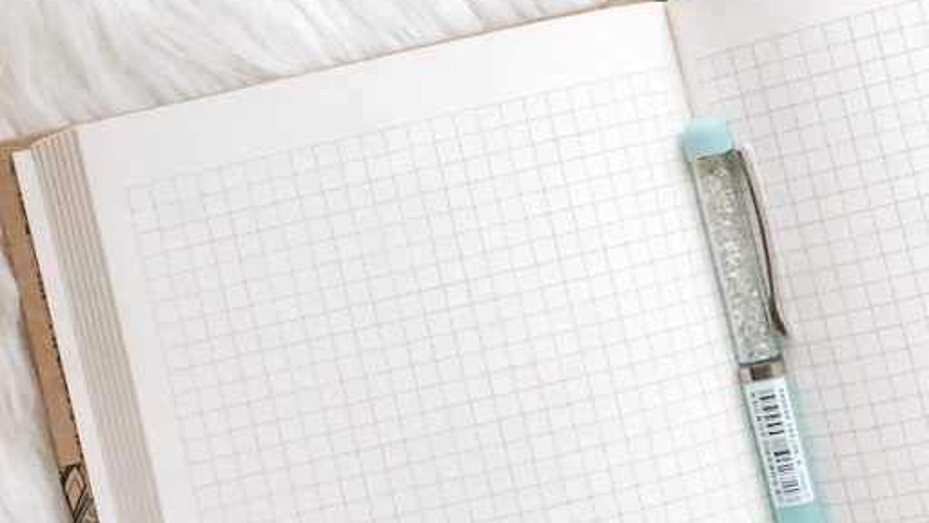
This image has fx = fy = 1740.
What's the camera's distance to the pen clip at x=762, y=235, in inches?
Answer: The pen clip at x=762, y=235 sits about 13.7 in away.
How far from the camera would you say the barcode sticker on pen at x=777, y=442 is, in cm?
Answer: Around 34.8 cm.
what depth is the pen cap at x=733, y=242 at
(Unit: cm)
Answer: It's 35.0 cm away.
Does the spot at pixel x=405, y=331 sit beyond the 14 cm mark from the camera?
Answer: yes
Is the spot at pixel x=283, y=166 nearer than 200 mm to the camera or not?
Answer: no
